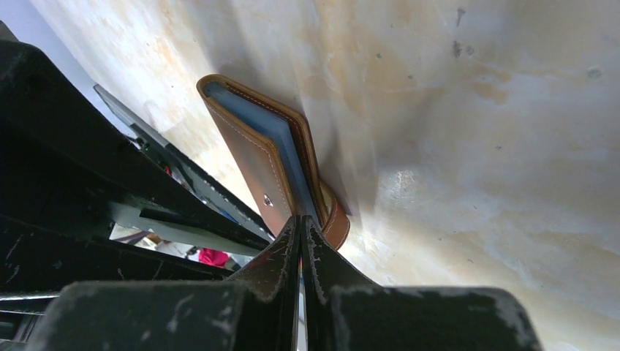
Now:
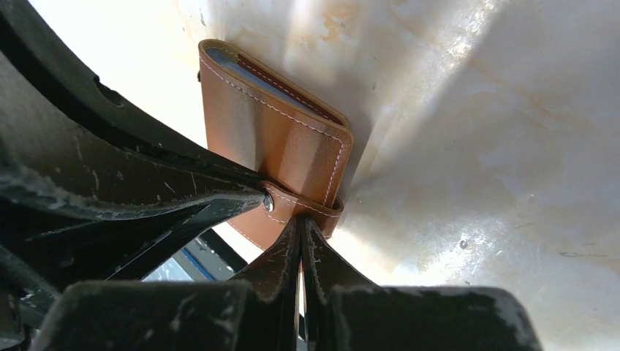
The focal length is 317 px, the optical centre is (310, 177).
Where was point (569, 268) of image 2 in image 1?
[303, 108]
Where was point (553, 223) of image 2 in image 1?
[277, 79]
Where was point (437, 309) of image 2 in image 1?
on the gripper
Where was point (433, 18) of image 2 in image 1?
out of view
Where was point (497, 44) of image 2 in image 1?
out of view
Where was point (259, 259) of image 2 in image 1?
on the gripper
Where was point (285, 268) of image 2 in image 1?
on the gripper
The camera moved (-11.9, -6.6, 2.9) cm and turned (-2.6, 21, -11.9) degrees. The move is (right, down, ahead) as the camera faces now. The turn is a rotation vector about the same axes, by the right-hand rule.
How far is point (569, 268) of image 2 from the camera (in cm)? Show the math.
Match in image 1: (303, 108)
Lens distortion: small
With the camera's turn undone = (303, 108) rotated by (2.6, -21, 11.9) degrees = (198, 74)
Parallax in x = 198 - 569 = -371 px
Pixels from centre = 198 - 310 = -112 px
Depth = (focal length * move right - pixels from centre * move ahead) / parallax = (317 * (-11.9) - (-112) * 2.9) / (-371) = (-3772.3 - (-324.8)) / (-371) = -3447.5 / (-371) = 9.3 cm
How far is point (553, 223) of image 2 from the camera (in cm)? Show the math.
Match in image 1: (277, 79)
Lens distortion: small
With the camera's turn undone = (277, 79) rotated by (2.6, -21, 11.9) degrees = (175, 34)
Parallax in x = 175 - 553 = -378 px
Pixels from centre = 175 - 310 = -135 px
Depth = (focal length * move right - pixels from centre * move ahead) / parallax = (317 * (-11.9) - (-135) * 2.9) / (-378) = (-3772.3 - (-391.5)) / (-378) = -3380.8 / (-378) = 8.9 cm
